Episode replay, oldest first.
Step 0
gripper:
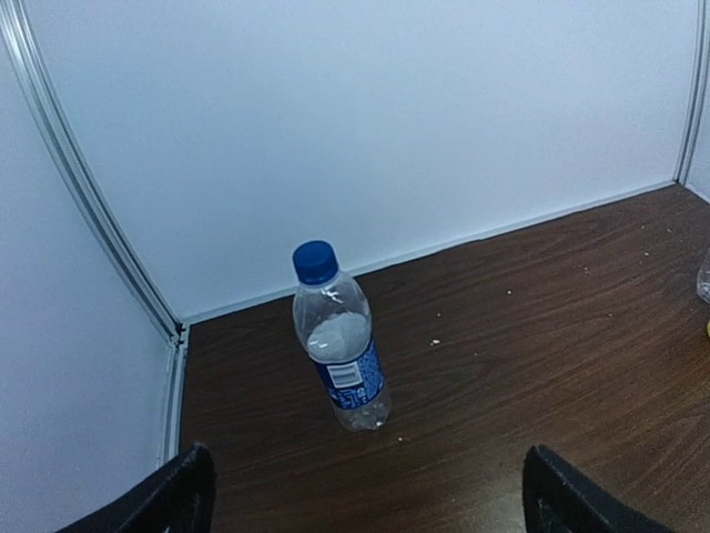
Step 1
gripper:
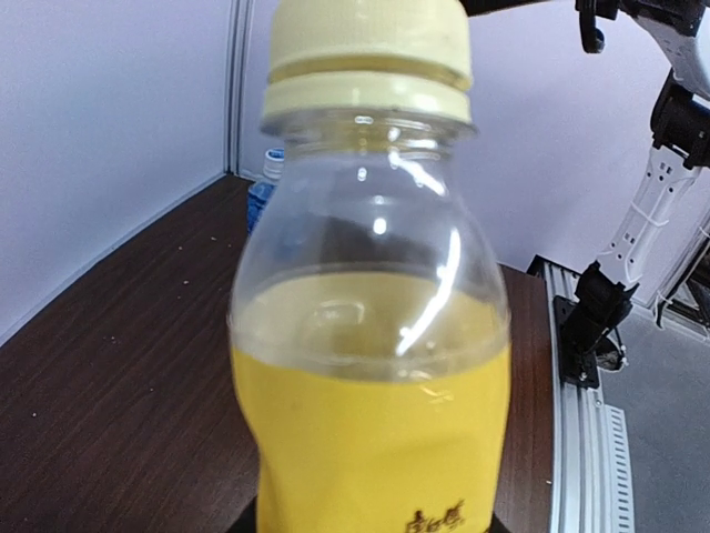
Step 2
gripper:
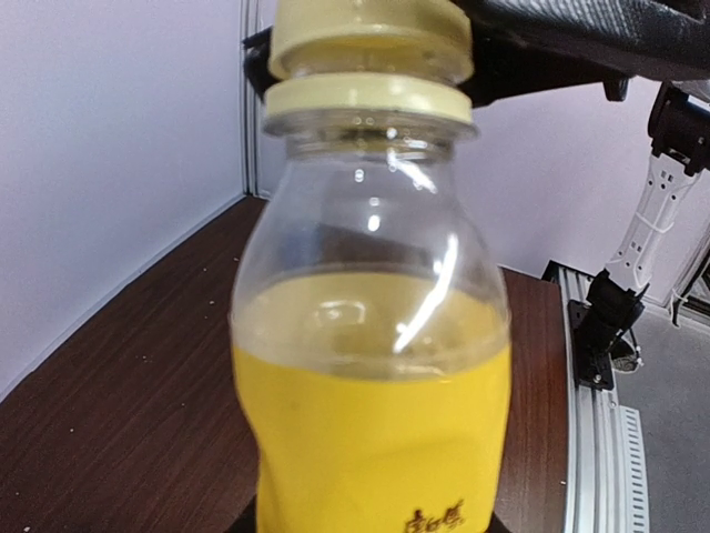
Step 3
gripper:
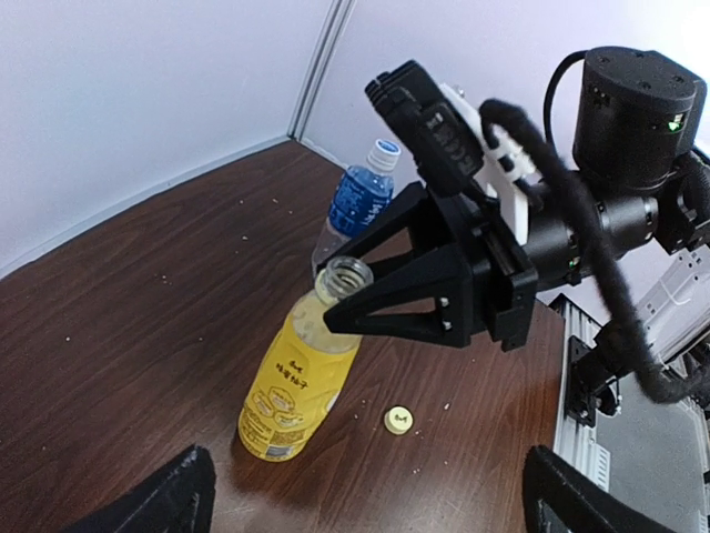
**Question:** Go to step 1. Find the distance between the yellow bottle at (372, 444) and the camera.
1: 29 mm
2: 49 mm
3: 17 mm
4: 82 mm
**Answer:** 2

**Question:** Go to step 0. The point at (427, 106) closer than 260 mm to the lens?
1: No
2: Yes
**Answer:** 1

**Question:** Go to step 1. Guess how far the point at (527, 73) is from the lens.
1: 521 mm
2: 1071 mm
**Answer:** 1

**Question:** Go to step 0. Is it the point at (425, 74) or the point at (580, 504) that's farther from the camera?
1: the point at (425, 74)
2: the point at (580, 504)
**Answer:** 1

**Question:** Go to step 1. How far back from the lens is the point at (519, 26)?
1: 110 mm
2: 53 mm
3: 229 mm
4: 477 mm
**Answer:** 4

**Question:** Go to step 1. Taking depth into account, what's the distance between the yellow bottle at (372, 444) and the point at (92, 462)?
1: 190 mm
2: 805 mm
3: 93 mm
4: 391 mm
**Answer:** 4

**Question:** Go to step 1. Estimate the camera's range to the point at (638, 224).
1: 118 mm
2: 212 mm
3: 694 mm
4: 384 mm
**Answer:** 4

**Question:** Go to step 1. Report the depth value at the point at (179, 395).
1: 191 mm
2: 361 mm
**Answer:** 2

